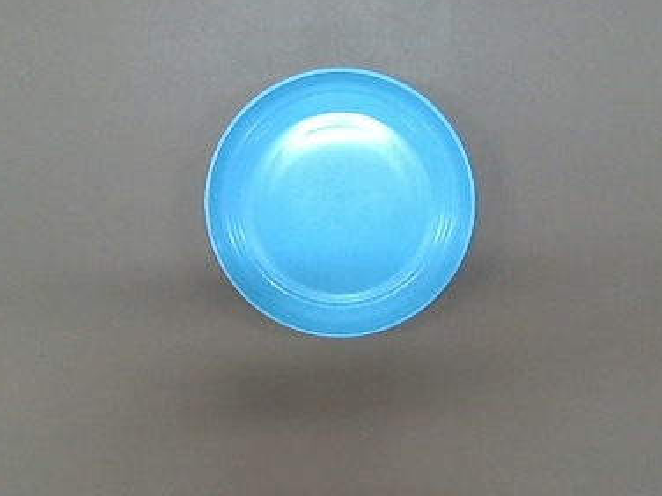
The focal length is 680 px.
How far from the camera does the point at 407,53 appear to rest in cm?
50.9

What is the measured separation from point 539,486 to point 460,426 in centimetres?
8.6

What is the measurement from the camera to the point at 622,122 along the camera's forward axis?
51.5 cm

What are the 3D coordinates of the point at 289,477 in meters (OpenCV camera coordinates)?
(-0.035, 0.192, 0.560)

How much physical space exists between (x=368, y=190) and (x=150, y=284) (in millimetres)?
186

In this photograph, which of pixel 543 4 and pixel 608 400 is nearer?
pixel 543 4

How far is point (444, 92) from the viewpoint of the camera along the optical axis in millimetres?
513

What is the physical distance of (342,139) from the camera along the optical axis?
514 millimetres

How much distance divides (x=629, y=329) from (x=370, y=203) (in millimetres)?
230

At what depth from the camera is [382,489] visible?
22.08 inches

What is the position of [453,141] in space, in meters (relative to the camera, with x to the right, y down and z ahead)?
(0.088, -0.076, 0.496)

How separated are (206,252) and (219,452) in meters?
0.17

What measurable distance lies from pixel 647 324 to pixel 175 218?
1.247ft

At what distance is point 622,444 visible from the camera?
554mm

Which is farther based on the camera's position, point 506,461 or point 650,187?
point 506,461

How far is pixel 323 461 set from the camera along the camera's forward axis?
1.829 feet

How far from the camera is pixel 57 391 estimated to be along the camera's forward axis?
1.806 ft

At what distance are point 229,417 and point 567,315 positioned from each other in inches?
11.16

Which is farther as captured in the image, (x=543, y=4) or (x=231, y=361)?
(x=231, y=361)

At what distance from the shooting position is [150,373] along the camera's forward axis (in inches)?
21.55

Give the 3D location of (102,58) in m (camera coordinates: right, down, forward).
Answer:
(-0.170, -0.140, 0.510)
